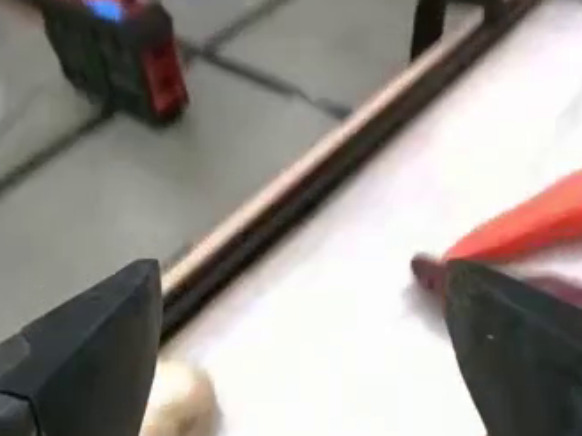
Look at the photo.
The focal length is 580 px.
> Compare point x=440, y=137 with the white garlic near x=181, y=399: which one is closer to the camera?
The white garlic near x=181, y=399
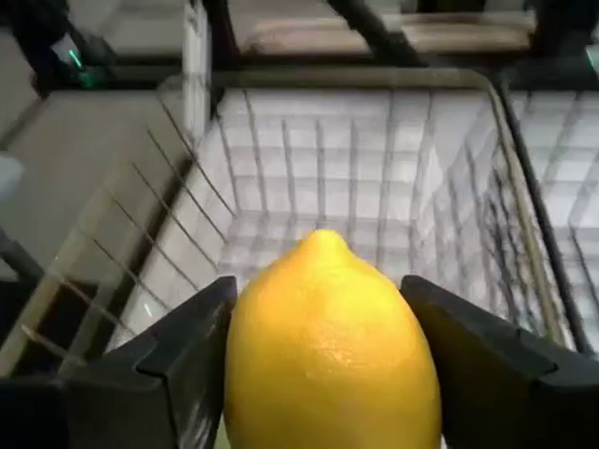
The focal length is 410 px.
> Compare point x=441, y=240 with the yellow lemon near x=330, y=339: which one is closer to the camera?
The yellow lemon near x=330, y=339
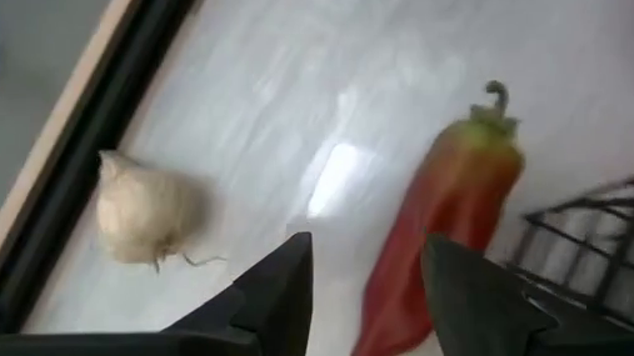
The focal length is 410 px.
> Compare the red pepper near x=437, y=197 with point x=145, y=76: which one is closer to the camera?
The red pepper near x=437, y=197
